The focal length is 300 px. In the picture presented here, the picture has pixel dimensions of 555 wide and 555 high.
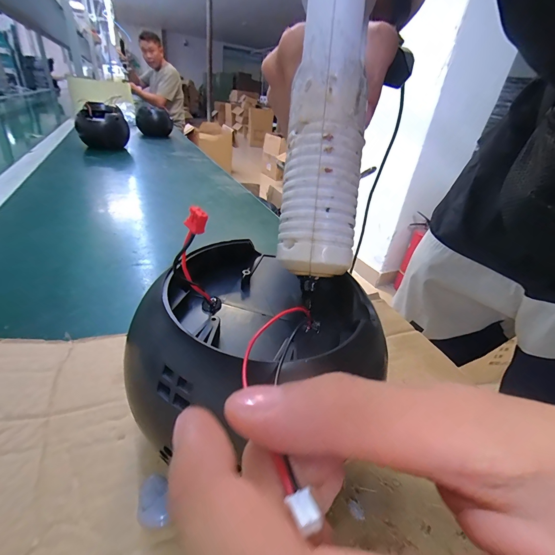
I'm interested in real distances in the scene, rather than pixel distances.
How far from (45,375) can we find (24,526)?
0.082 m

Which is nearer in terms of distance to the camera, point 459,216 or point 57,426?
point 57,426

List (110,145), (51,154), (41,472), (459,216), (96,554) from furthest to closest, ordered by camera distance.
(110,145) → (51,154) → (459,216) → (41,472) → (96,554)

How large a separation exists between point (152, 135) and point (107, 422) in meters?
1.145

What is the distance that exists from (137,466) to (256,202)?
0.468m

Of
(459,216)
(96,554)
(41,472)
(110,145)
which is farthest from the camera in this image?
(110,145)

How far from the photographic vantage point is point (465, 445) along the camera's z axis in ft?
0.213

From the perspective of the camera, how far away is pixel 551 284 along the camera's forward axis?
319 mm

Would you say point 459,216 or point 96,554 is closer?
point 96,554

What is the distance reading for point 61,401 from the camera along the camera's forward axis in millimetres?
175

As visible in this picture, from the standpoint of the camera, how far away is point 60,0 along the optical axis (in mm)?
1249

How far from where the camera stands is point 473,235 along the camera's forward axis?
1.163ft

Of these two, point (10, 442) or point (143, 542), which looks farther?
point (10, 442)

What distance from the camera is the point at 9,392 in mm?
170

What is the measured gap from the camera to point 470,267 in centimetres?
37.5

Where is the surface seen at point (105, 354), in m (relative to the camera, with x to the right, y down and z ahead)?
(-0.123, 0.055, 0.212)

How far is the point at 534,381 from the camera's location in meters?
0.332

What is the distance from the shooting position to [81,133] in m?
0.793

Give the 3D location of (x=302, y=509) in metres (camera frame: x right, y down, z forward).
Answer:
(0.005, 0.047, 0.060)

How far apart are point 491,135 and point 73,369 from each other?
511 mm

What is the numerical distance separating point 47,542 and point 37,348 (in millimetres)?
119

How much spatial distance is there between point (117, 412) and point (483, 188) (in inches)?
17.16

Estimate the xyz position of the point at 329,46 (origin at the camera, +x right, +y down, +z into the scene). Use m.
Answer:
(0.023, -0.104, 0.134)
